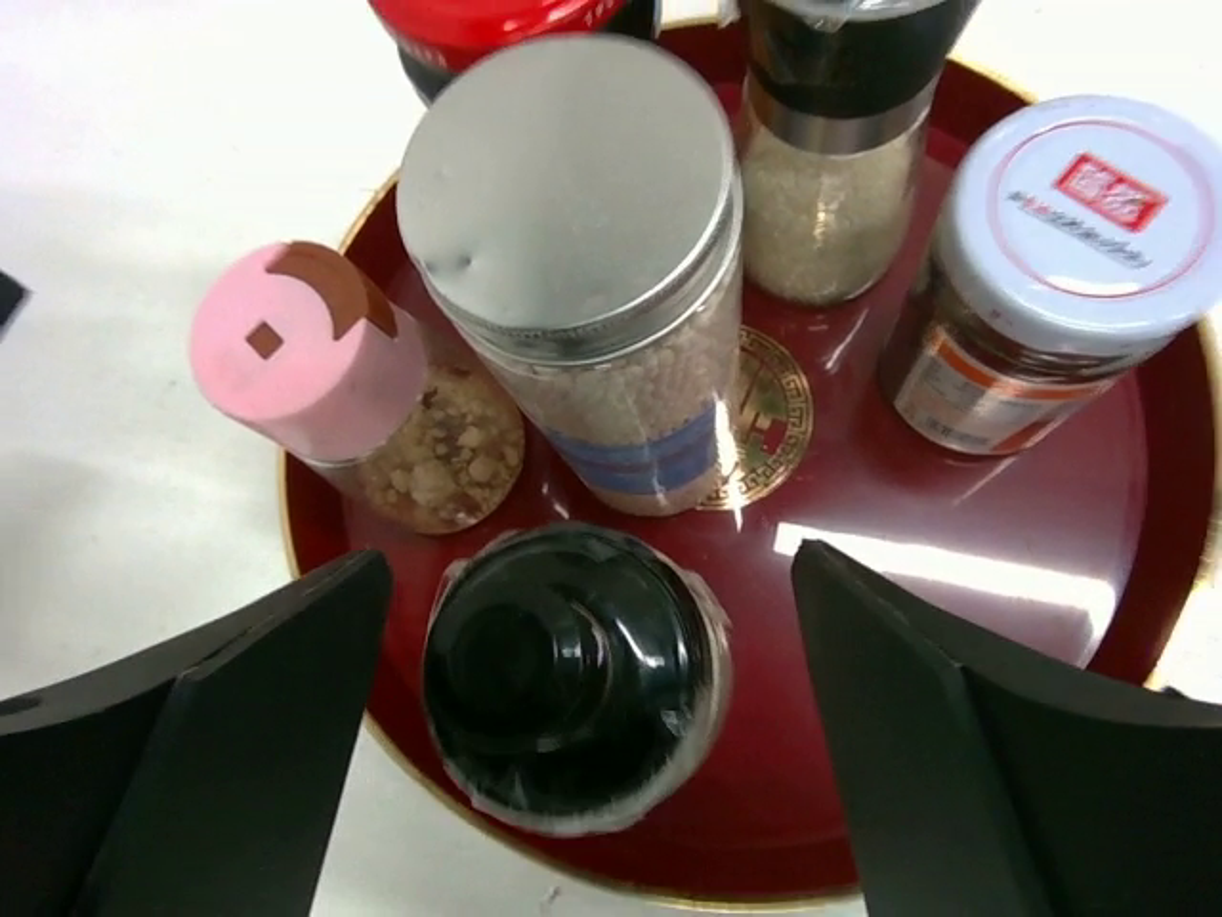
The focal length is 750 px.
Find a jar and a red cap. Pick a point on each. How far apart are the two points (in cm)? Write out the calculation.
Jar: pixel (302, 352), depth ≈ 17.3 cm
Red cap: pixel (451, 33), depth ≈ 15.8 cm
Difference across the image ≈ 7.6 cm
Depth difference = 17.3 - 15.8 = 1.5 cm
Straight-line distance = sqrt(difference across the image^2 + depth difference^2) = sqrt(7.6^2 + 1.5^2) = 7.7 cm
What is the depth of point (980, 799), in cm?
7.4
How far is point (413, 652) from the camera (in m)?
0.258
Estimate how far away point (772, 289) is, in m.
0.266
